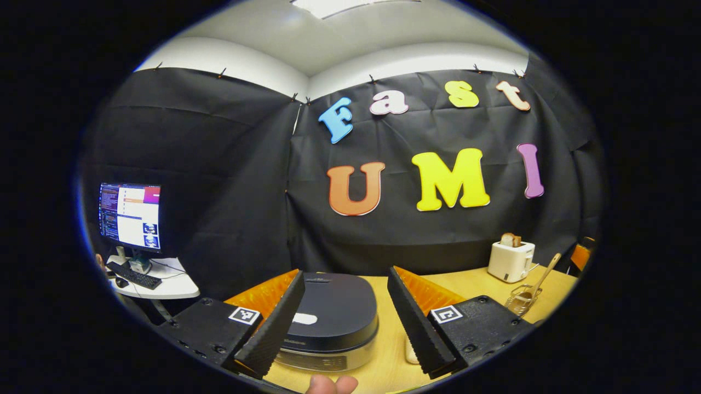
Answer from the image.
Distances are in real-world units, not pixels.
[INFO] straight-line distance the point at x=290, y=234 to the point at x=459, y=129: 114.6 centimetres
[INFO] the point at x=360, y=251 or the point at x=269, y=212 in front: the point at x=360, y=251
[INFO] less depth (the point at x=481, y=234 vs the point at x=411, y=284): the point at x=411, y=284
[INFO] front-most of the point at x=459, y=129, the point at x=290, y=234: the point at x=459, y=129
